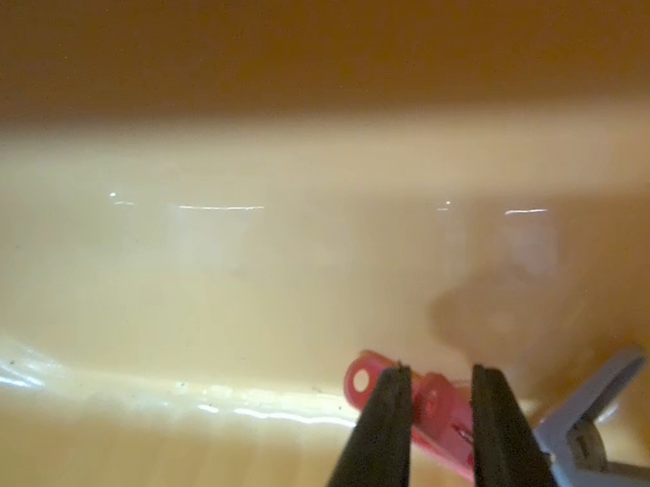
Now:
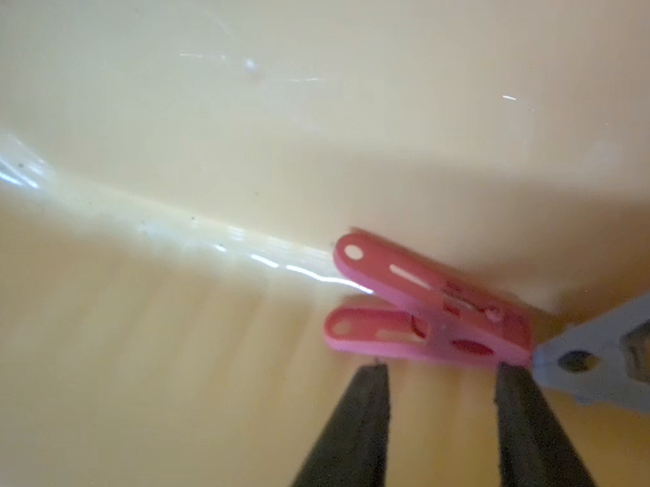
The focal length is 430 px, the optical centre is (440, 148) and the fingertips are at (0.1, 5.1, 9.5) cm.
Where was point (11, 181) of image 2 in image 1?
[6, 382]
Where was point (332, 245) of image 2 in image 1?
[331, 379]
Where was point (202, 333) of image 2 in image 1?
out of view
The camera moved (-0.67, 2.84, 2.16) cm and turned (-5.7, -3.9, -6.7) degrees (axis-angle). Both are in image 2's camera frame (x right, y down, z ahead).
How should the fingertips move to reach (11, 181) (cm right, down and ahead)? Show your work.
In image 1: (6, 382)
Lens distortion: small, but non-square pixels can throw off triangulation
Depth ~ 13.6 cm
Right of the camera = (x - centre x) * depth / focal length = (11 - 440) * 13.6 / 430 = -13.6 cm
Down from the camera = (y - centre y) * depth / focal length = (181 - 148) * 13.6 / 430 = 1.0 cm
Offset = (right, down, depth) - fingertips = (-13.6, 1.0, 13.6) - (0.1, 5.1, 9.5) = (-13.7, -4.1, 4.1) cm
Between the fingers? no
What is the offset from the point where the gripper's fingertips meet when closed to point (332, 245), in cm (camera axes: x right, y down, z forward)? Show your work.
In image 1: (331, 379)
Lens distortion: small, but non-square pixels can throw off triangulation
Depth ~ 12.9 cm
Right of the camera ~ -3.2 cm
Down from the camera ~ 2.7 cm
Offset = (right, down, depth) - fingertips = (-3.2, 2.7, 12.9) - (0.1, 5.1, 9.5) = (-3.3, -2.4, 3.4) cm
Between the fingers? no
